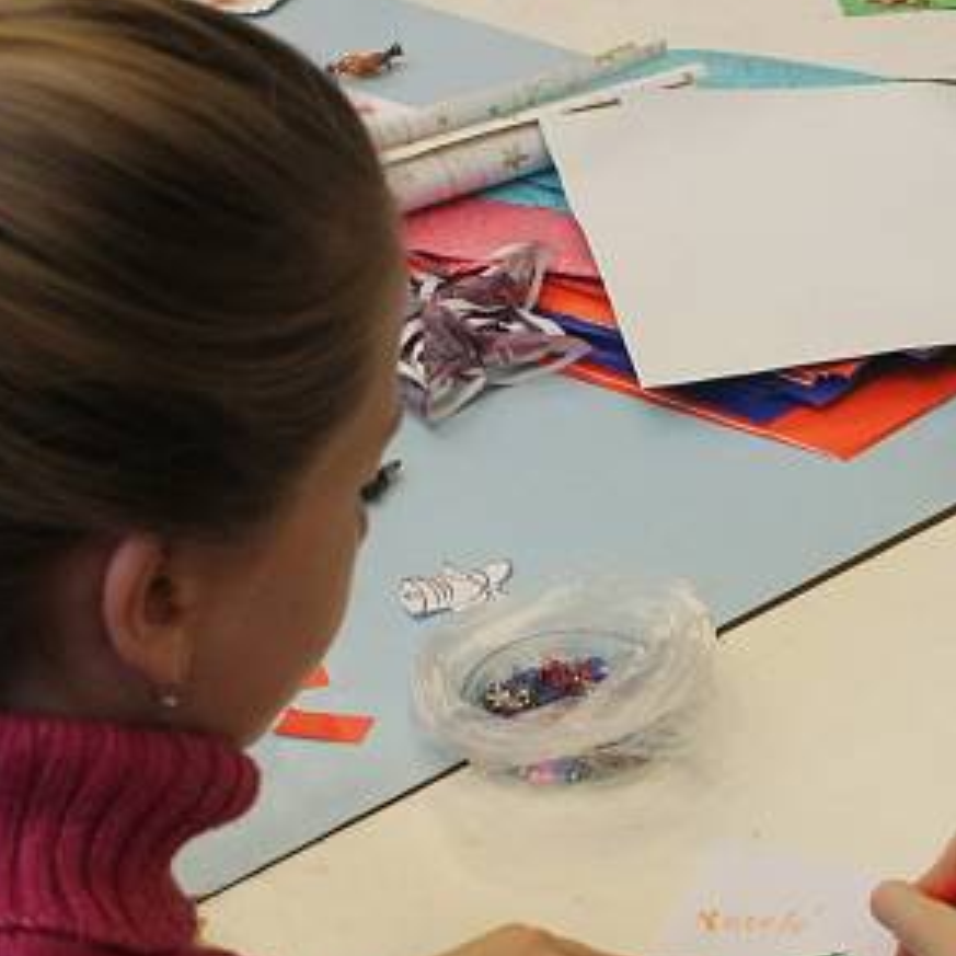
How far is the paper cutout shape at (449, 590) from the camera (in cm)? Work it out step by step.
Endpoints: (399, 603), (515, 572)
Real size ≈ 6.6 cm
Apparent size = √((515 - 399)² + (603 - 572)²) = 120 px
Focal length ≈ 2210 px
Depth = focal length · real size / apparent size = 2210 · 6.6 / 120 = 121.5 cm
